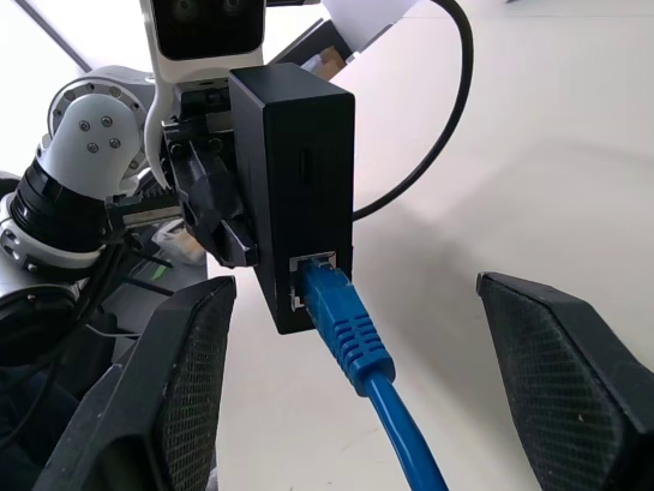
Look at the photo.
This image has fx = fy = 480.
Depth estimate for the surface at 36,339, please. Somewhere near 27.5 cm.
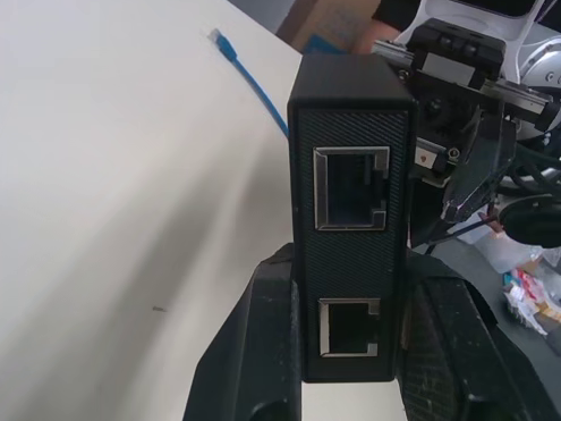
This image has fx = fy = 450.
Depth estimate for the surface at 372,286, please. Somewhere near 8.1 cm.
